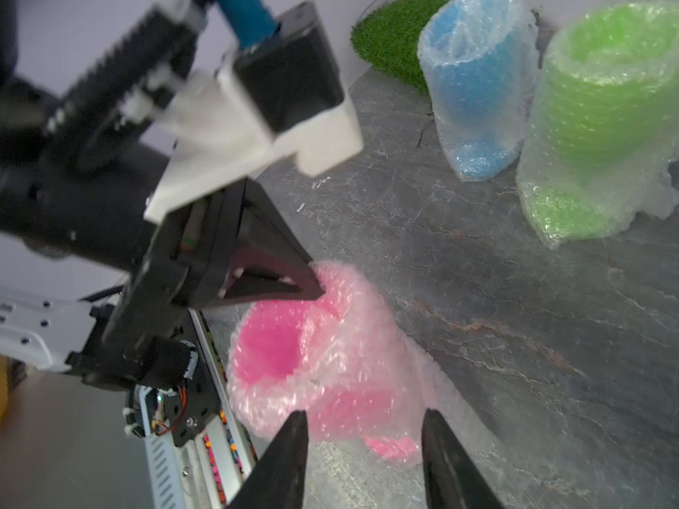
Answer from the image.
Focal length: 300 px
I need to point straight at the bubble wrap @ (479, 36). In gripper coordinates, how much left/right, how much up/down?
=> 10.5 centimetres to the right, then 13.6 centimetres up
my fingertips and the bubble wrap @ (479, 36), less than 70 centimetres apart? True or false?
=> true
